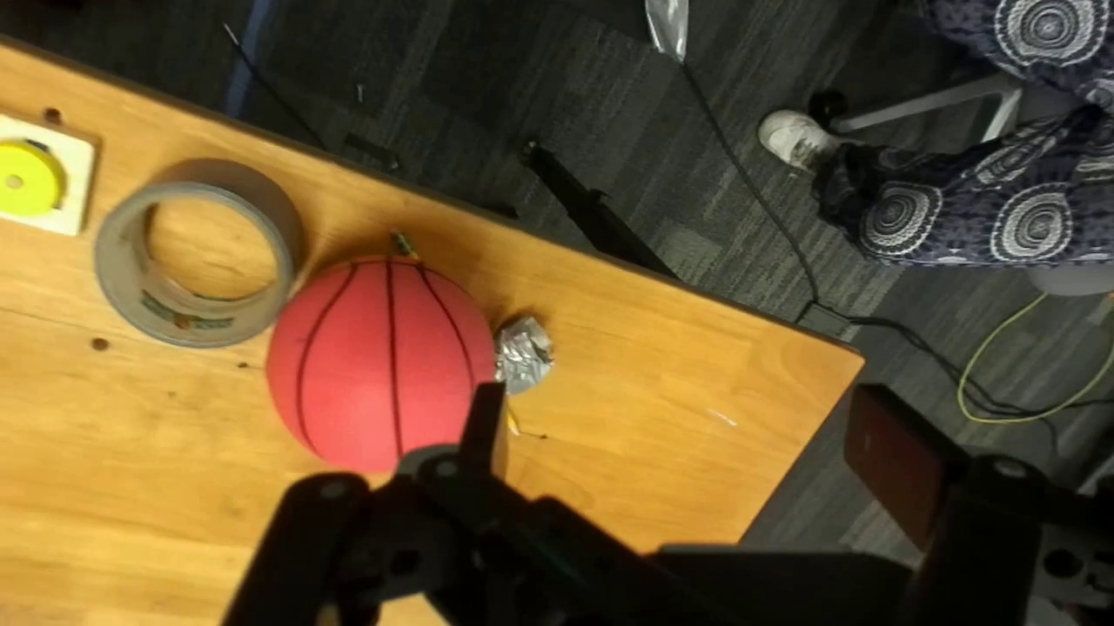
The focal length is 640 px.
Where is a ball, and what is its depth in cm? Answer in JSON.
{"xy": [380, 357], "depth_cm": 30.3}
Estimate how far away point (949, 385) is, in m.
1.827
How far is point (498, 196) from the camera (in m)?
1.304
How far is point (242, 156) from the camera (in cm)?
34.7
